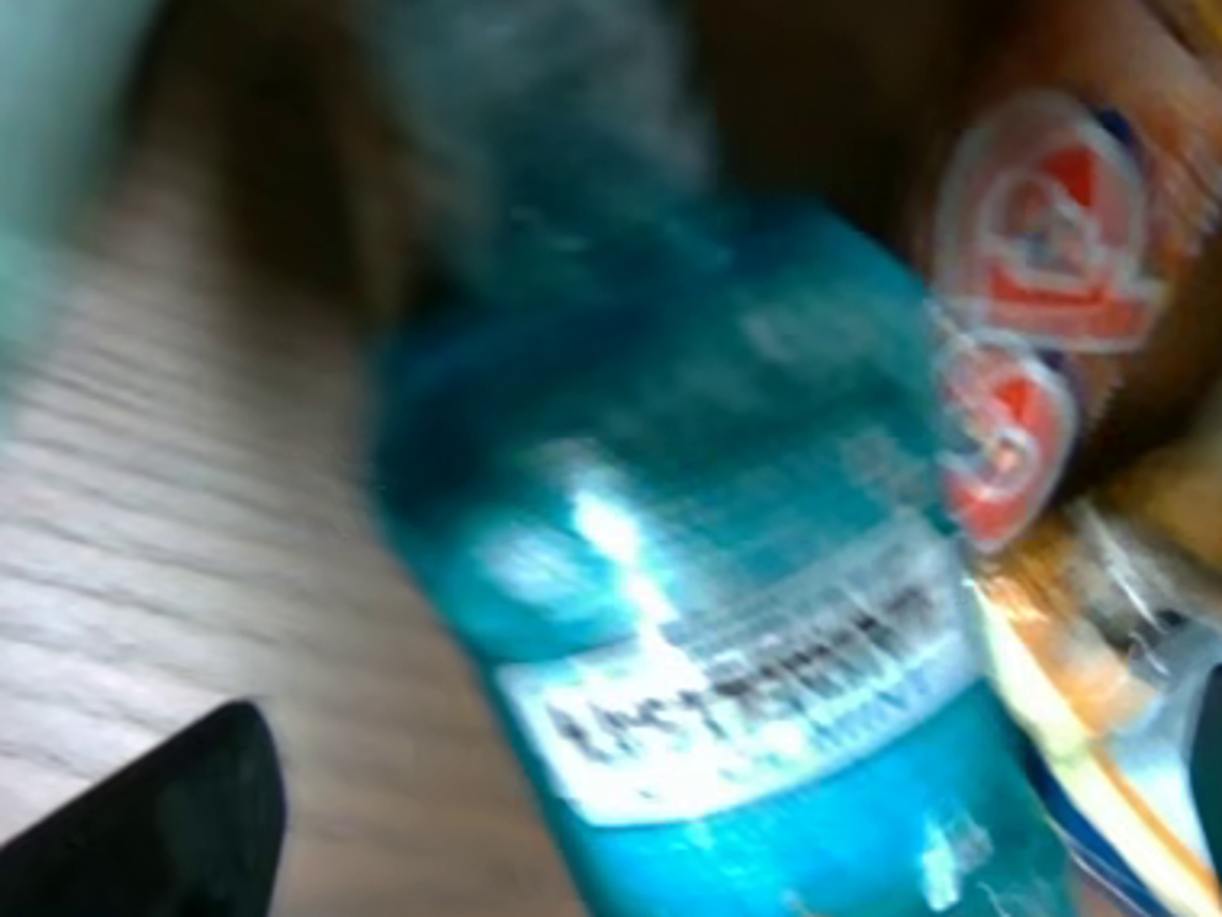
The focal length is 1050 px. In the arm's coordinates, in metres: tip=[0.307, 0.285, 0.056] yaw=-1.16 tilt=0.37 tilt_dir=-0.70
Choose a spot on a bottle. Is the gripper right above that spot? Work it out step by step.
Bottle: at (664, 516)
Going straight down, the gripper lands at: (633, 646)
Offset right in the picture ≈ 0.003 m
Offset up in the picture ≈ 0.015 m
Picture right, in the arm's axes = (cos(yaw), sin(yaw)) = (cos(-1.16), sin(-1.16)) = (0.399, -0.917)
Picture up, in the arm's axes = (-sin(yaw), cos(yaw)) = (0.917, 0.399)
Move = offset right × picture right + offset up × picture up = 0.003 × (0.399, -0.917) + 0.015 × (0.917, 0.399) = (0.015, 0.003) m
New position = tip + move = (0.307, 0.285) + (0.015, 0.003) = (0.322, 0.288) m
Distance to move = √(0.015² + 0.003²) = 0.015 m
Lined up (within 0.02 m)? 0.015 < 0.02, so yes
